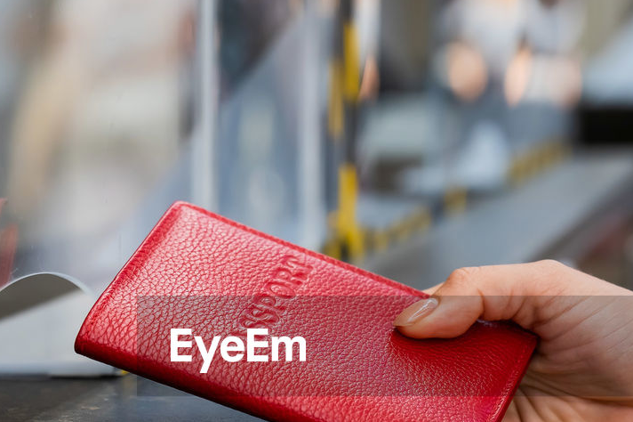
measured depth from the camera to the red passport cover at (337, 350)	61.8cm
